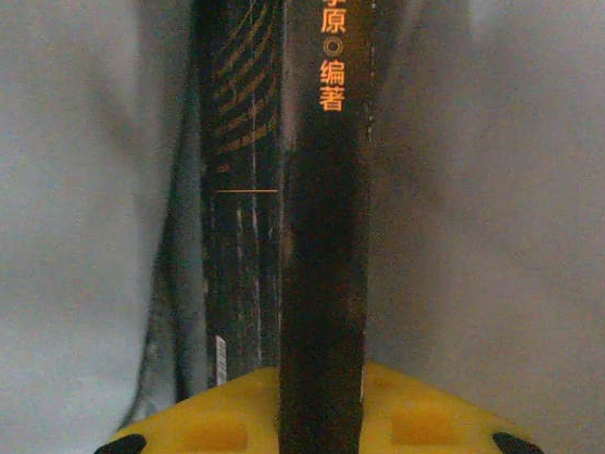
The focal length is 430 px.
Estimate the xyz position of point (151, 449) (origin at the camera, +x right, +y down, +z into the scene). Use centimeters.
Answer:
(-2.1, 3.1, 6.0)

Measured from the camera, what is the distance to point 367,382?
0.259 ft

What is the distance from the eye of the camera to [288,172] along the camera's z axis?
0.05 metres

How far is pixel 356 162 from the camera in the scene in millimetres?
54

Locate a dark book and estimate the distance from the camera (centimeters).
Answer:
[326,268], 5.5 centimeters

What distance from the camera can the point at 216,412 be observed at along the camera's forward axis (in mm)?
69

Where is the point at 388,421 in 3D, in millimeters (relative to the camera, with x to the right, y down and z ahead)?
(14, 31, 67)

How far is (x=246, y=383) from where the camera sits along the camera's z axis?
0.08 metres

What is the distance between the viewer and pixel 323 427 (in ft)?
0.18

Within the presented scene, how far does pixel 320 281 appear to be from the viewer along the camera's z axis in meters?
0.06

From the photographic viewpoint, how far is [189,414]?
6.7 cm

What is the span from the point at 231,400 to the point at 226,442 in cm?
1.0
